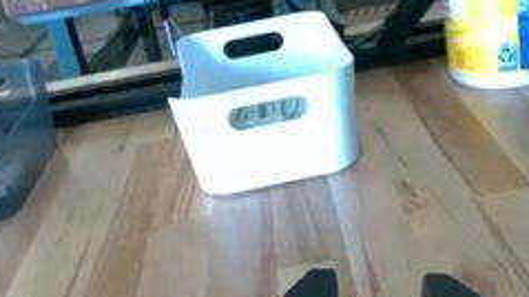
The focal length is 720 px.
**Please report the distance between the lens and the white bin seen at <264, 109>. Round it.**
About 0.51 m.

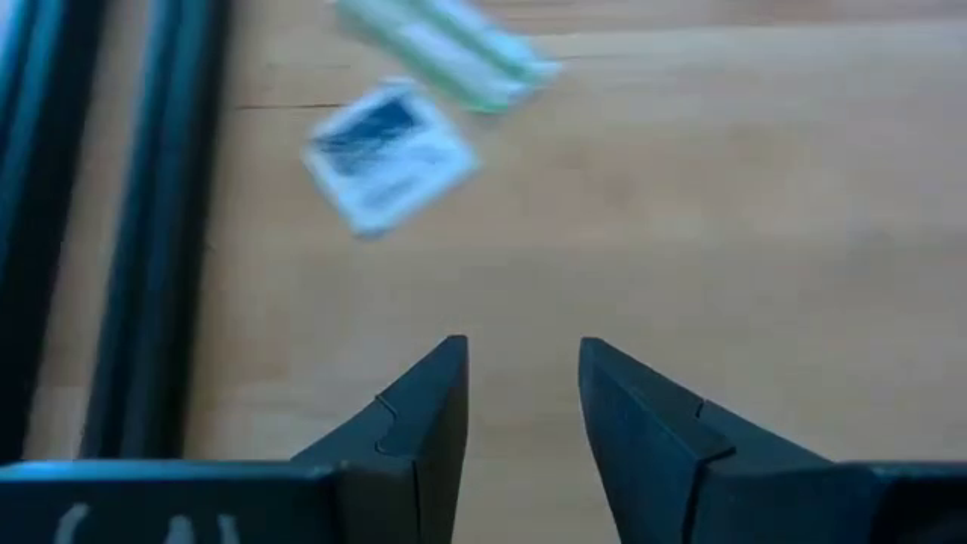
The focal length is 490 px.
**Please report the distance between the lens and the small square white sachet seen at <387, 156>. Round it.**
About 0.19 m.

